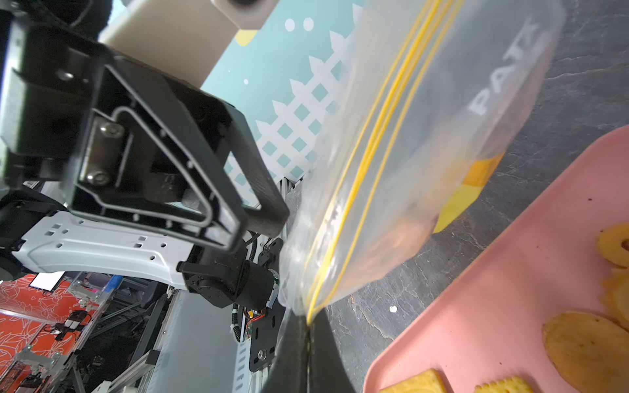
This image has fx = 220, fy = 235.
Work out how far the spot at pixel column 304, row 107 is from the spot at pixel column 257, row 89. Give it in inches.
Approximately 4.5in
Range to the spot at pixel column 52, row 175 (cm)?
Approximately 9.7cm
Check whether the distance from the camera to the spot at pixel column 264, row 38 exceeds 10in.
Yes
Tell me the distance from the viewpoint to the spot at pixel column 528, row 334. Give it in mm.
Approximately 149mm
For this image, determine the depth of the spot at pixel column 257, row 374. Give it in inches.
Approximately 12.1in
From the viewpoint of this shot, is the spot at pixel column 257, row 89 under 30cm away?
No
